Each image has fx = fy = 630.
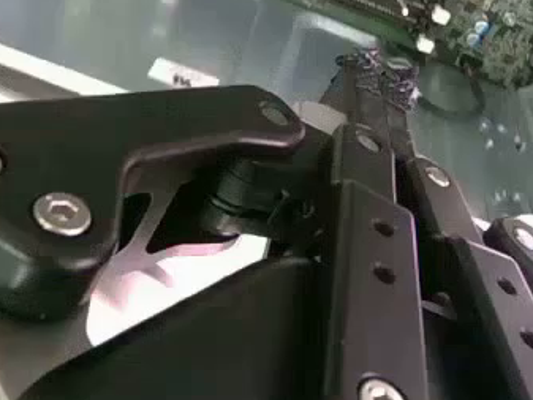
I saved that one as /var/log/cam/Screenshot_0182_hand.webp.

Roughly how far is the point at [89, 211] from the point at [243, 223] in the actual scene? 39 millimetres
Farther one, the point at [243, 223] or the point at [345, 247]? the point at [243, 223]
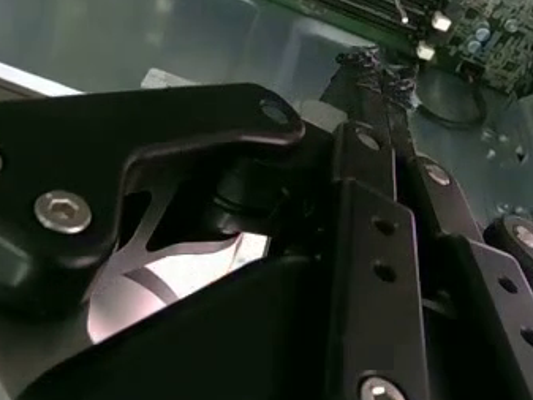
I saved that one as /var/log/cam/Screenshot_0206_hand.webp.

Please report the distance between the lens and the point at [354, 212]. 91 millimetres
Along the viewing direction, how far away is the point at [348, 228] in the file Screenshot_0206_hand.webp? 88 millimetres
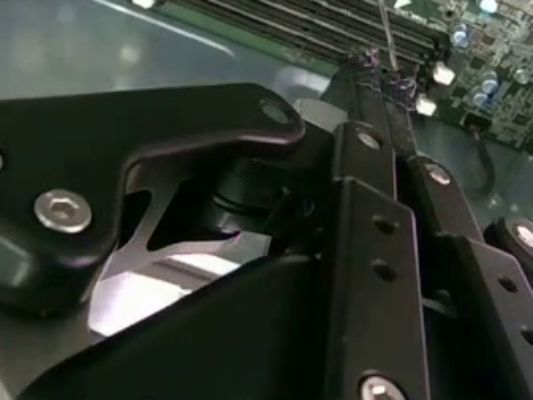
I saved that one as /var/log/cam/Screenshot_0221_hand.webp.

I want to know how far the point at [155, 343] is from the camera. 70 millimetres
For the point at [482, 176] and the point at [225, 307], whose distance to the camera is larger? the point at [482, 176]
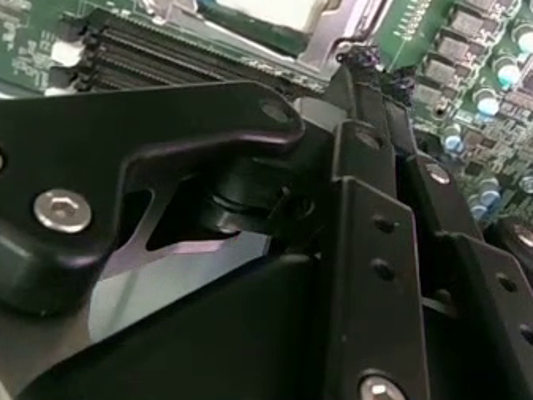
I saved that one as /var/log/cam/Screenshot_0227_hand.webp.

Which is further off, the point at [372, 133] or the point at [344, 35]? the point at [344, 35]
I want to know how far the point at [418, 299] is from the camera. 80 millimetres
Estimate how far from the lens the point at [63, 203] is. 75 millimetres
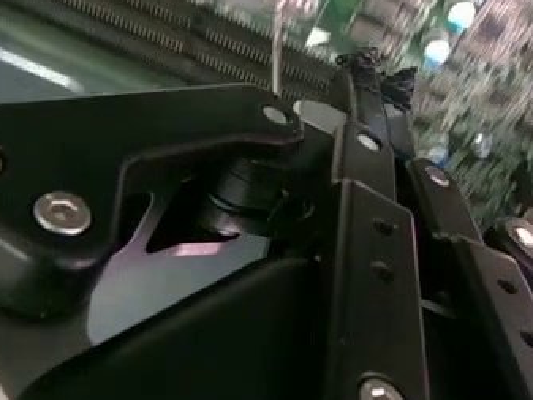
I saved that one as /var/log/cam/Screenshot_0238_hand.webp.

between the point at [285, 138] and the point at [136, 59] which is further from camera the point at [136, 59]
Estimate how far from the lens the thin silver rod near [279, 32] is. 209 millimetres
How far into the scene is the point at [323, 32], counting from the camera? 206 millimetres
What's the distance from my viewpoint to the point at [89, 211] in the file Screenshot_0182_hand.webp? 76 millimetres
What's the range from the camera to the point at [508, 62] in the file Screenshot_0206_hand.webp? 356 millimetres
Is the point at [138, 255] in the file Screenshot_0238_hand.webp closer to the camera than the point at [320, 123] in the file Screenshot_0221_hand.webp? yes
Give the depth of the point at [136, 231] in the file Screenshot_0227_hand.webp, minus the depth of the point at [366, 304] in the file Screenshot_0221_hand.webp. 22 millimetres
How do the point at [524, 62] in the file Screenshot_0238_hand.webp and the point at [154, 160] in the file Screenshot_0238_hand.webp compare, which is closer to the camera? the point at [154, 160] in the file Screenshot_0238_hand.webp
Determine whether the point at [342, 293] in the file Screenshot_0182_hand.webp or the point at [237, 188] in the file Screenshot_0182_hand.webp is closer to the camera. the point at [342, 293] in the file Screenshot_0182_hand.webp
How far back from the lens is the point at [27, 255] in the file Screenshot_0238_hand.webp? 68 millimetres
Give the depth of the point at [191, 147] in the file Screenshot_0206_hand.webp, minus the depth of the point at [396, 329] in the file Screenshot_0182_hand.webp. 23 millimetres
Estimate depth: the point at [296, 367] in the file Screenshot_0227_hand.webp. 74 millimetres
